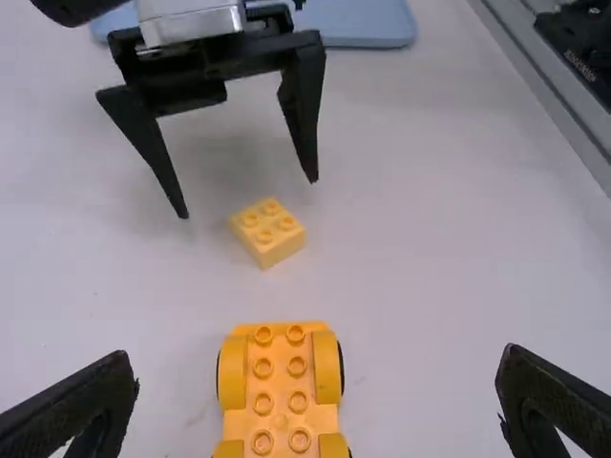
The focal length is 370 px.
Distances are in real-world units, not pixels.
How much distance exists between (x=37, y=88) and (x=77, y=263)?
0.768ft

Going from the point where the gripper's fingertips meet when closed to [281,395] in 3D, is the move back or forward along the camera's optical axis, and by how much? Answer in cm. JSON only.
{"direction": "forward", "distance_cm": 7.7}

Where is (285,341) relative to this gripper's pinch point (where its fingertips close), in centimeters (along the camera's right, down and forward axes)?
(-1.5, 2.0, 9.3)

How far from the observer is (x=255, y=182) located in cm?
28.8

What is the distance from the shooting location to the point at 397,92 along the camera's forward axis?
37.6cm

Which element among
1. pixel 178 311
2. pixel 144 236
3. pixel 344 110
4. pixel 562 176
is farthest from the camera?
pixel 344 110

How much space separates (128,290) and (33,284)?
0.193 ft

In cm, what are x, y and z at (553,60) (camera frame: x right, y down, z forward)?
(24.4, -17.6, 37.7)

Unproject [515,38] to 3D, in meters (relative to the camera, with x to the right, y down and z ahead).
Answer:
(0.242, -0.234, 0.444)

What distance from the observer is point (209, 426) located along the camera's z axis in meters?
0.181

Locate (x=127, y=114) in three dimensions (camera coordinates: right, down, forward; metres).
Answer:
(-0.098, -0.062, 0.195)

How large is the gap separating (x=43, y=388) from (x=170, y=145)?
0.647 feet

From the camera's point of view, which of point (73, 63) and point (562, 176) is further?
point (73, 63)

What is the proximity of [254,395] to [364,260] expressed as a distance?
0.372 ft

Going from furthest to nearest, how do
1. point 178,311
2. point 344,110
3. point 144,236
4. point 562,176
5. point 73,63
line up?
point 73,63, point 344,110, point 562,176, point 144,236, point 178,311

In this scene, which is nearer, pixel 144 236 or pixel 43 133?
pixel 144 236

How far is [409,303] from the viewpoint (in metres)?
0.227

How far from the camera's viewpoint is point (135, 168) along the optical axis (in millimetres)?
294

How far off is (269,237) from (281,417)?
103 mm

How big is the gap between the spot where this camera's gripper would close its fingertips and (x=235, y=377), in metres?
0.086

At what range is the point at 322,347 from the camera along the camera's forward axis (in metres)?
0.176

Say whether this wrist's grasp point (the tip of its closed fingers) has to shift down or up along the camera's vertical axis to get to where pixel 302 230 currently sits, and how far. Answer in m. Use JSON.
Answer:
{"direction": "up", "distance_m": 0.036}

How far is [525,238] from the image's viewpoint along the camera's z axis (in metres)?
0.263

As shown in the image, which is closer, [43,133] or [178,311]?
[178,311]

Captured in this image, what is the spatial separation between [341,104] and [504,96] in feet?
0.561

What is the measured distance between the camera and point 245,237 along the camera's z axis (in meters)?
0.236

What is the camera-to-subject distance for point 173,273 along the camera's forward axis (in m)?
0.235
